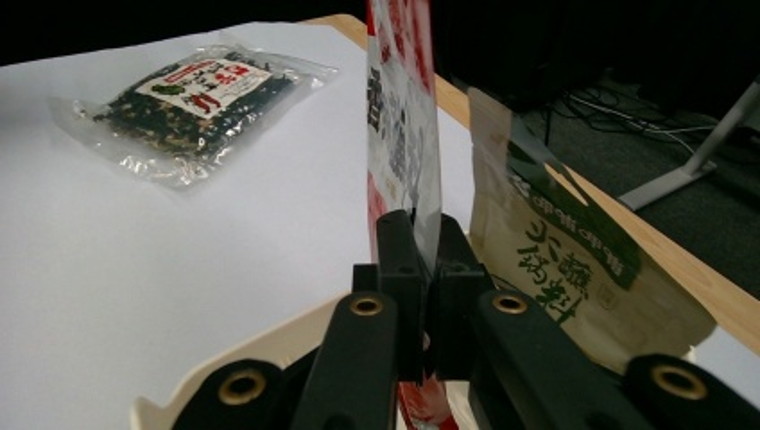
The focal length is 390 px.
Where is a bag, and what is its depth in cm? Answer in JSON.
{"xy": [552, 248], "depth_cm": 19.3}
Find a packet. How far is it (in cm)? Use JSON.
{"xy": [165, 129], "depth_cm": 39.8}
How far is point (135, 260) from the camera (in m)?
0.313
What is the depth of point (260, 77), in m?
0.476
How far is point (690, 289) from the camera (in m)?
0.336
